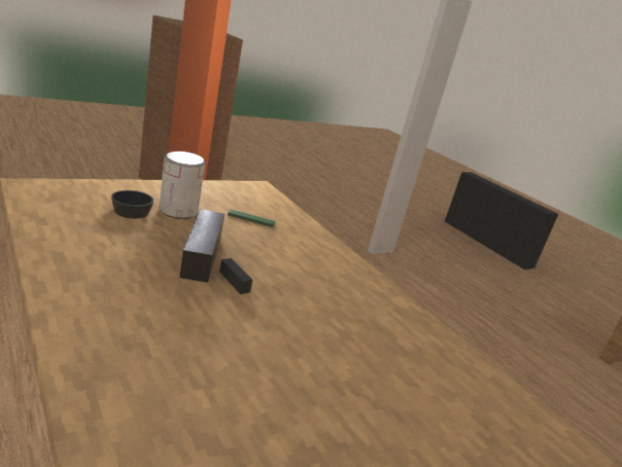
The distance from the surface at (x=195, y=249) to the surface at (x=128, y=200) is 27.8 centimeters.
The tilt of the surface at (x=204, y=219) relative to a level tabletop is 0 deg.
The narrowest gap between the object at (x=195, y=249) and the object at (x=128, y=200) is 9.7 centimeters.
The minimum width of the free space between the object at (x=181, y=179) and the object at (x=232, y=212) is 5.9 centimeters.
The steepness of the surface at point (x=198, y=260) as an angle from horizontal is 90 deg.
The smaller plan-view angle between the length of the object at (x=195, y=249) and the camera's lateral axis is 88 deg.
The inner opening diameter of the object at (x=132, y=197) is 6.7 centimeters.
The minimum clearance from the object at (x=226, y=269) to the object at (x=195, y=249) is 1.2 centimeters.
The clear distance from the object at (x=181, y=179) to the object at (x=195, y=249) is 5.7 centimeters.
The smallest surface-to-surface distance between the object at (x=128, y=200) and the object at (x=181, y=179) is 1.4 centimeters.
